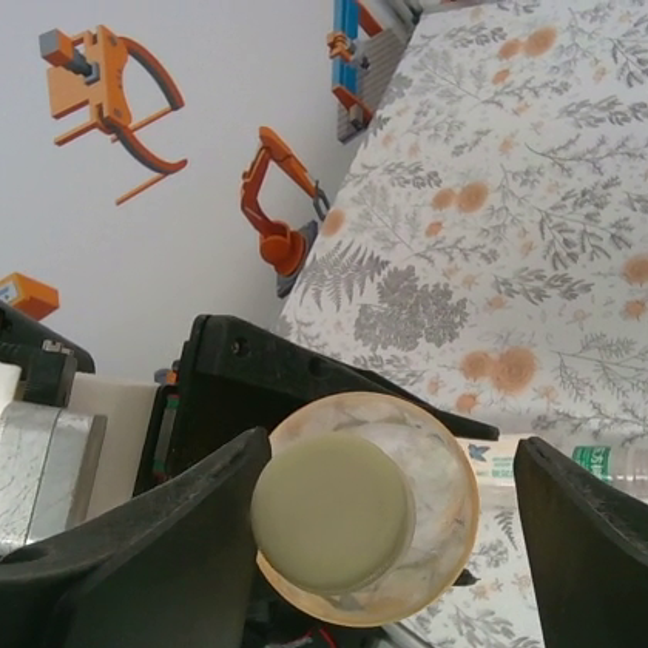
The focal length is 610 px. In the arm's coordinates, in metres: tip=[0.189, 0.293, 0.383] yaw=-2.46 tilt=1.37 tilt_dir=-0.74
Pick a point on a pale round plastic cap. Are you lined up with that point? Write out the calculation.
Pale round plastic cap: at (335, 517)
Where the gripper would land if lowered vertically: (394, 447)
Gap right in the picture ≈ 0.009 m, ignoring height (the point only appears left of the landing spot because of the viewpoint)
Gap up in the picture ≈ -0.024 m
Picture right, in the arm's axes = (cos(yaw), sin(yaw)) = (cos(-2.46), sin(-2.46)) = (-0.777, -0.630)
Picture up, in the arm's axes = (-sin(yaw), cos(yaw)) = (0.630, -0.777)
Move = gap right × picture right + gap up × picture up = 0.009 × (-0.777, -0.630) + (-0.024) × (0.630, -0.777) = (-0.022, 0.013) m
New position = tip + move = (0.189, 0.293) + (-0.022, 0.013) = (0.167, 0.306) m
Distance to move = √((-0.022)² + 0.013²) = 0.026 m
Lined up (within 0.02 m)? 0.026 ≥ 0.02, so no
